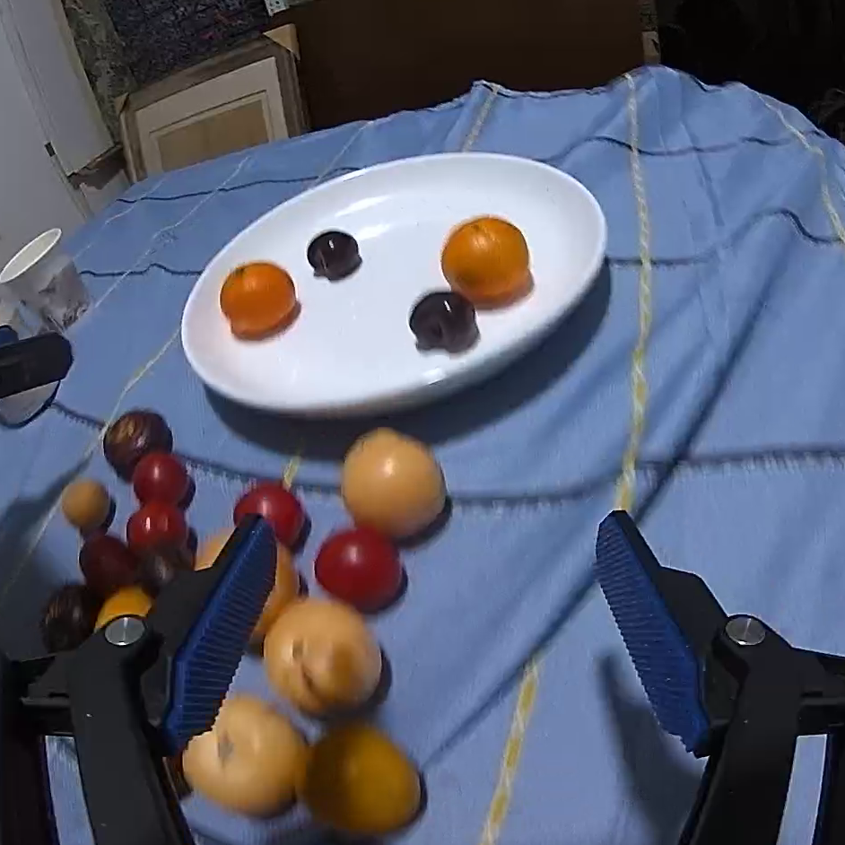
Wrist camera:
How about the orange near (487, 254), does it exceed 90 mm across? -> No.
How far is the yellowish fruit near (362, 785) from me, looking through this camera (mm)? Digits only. -> 125
